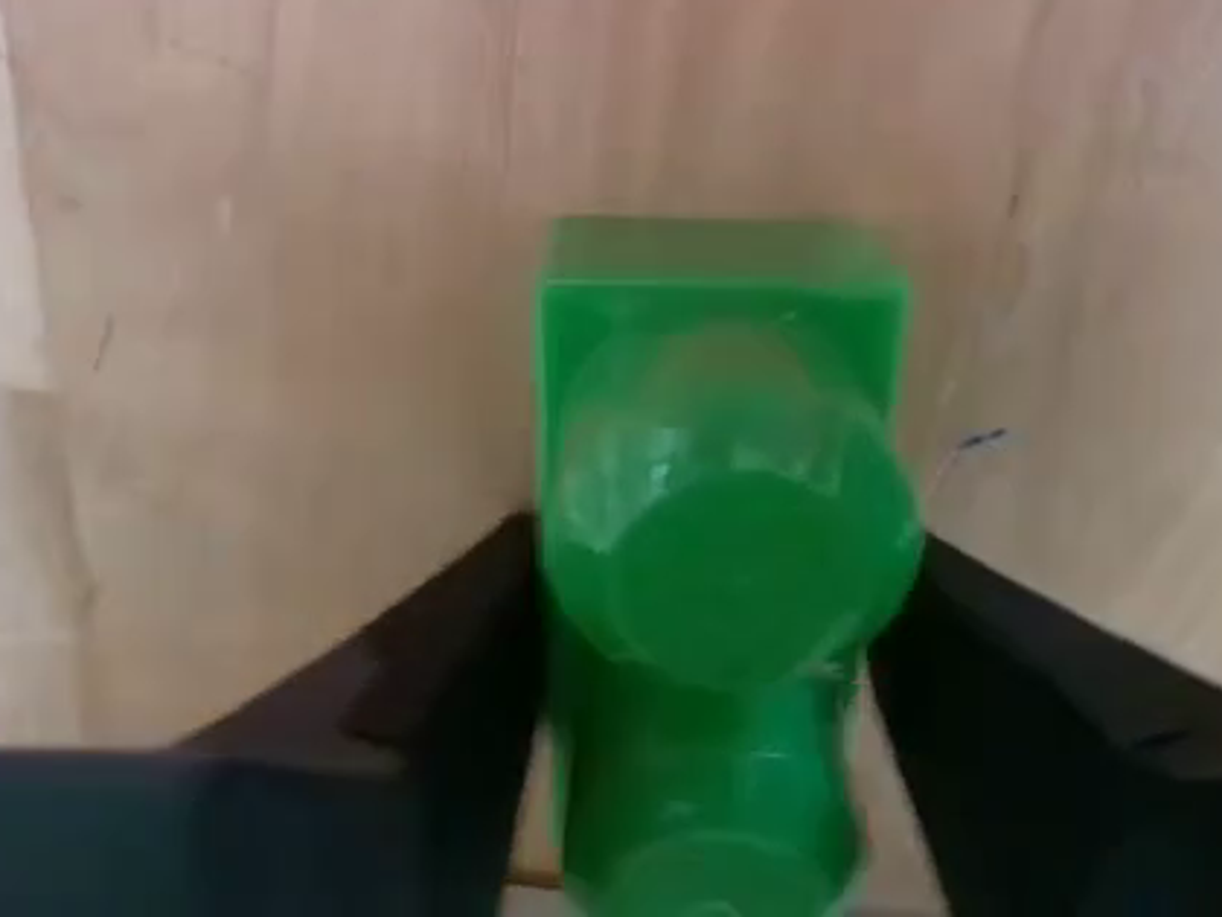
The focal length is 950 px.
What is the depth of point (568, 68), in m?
0.089
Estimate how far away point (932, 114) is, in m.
0.090
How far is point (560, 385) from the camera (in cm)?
8.6
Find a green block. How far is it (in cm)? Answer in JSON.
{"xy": [717, 452], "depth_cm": 7.0}
